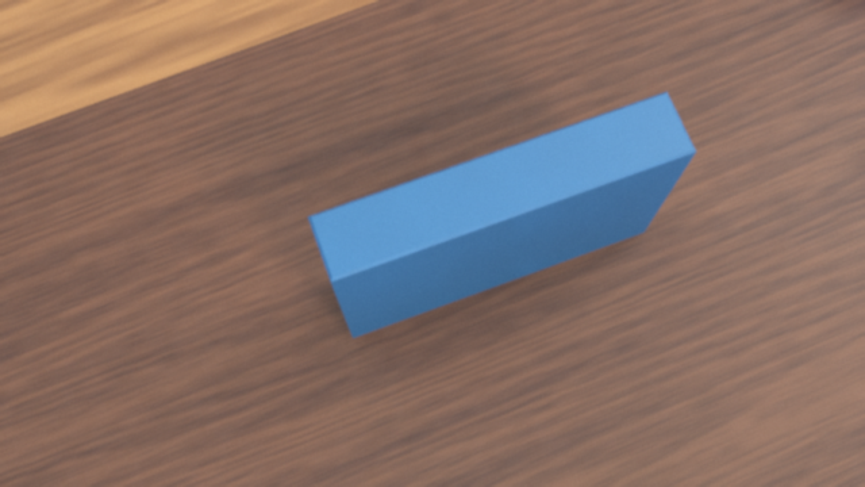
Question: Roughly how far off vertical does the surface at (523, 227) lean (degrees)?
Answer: 0

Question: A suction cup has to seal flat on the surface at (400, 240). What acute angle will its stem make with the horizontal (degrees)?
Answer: 90

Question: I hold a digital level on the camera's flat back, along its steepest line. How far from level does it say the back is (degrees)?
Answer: 18

